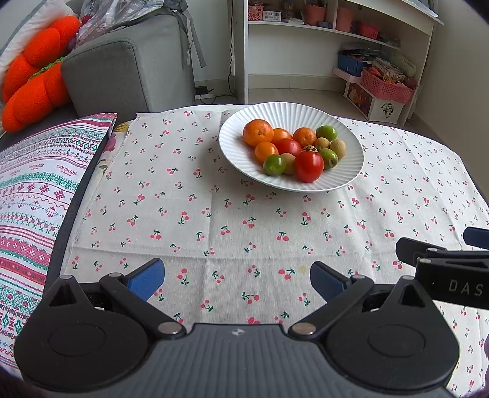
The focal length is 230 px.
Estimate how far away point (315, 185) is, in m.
0.256
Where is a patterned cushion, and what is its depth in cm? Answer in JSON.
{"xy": [53, 156], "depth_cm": 27.6}
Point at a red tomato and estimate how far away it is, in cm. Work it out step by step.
Location: (309, 163)
Opposite edges: (309, 150), (309, 182)
Span in pixels = 182 − 150 = 32 px
True span ≈ 3.7 cm
Distance = focal length × true span ÷ span in pixels = 230 × 3.7 ÷ 32 = 26.6 cm
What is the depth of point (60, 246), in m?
0.232
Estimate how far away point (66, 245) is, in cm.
24.8
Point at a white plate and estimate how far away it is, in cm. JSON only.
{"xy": [289, 116], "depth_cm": 35.8}
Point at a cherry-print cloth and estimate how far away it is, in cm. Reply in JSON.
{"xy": [238, 243], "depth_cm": 25.3}
